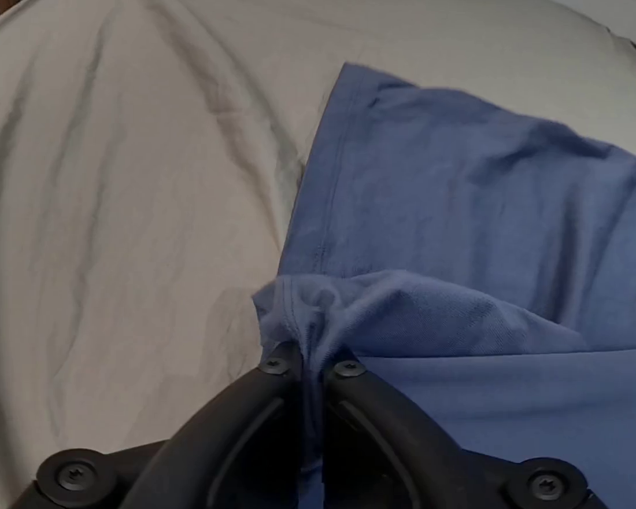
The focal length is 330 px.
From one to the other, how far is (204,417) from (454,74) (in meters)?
0.331

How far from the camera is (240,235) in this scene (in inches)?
6.35

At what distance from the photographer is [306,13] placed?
309mm

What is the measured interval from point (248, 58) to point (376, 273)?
0.217 meters

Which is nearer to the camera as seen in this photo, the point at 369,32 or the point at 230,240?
the point at 230,240

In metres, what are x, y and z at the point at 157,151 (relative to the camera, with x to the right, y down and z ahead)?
(-0.101, -0.061, 0.182)

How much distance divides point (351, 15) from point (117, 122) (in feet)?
0.963

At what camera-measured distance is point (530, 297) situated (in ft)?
0.514

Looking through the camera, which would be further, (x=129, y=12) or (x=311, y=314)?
(x=129, y=12)

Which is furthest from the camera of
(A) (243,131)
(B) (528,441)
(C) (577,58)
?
(C) (577,58)

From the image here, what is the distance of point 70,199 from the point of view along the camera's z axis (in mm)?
159

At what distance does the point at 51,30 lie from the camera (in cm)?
27.0

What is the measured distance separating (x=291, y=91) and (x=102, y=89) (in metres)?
0.161

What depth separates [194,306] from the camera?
5.57 inches

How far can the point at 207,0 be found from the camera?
314mm

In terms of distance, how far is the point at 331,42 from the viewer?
0.273m

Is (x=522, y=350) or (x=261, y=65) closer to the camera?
(x=522, y=350)

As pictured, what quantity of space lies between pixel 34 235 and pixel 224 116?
5.70 inches

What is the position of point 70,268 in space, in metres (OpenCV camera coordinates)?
(-0.127, 0.012, 0.140)

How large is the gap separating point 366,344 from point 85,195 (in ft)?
0.571

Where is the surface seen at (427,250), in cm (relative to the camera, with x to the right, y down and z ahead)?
(5.6, -0.1, 16.5)

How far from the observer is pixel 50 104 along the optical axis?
19.8cm

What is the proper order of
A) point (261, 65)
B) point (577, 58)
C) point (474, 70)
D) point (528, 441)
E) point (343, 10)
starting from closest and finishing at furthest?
point (528, 441) < point (261, 65) < point (474, 70) < point (343, 10) < point (577, 58)
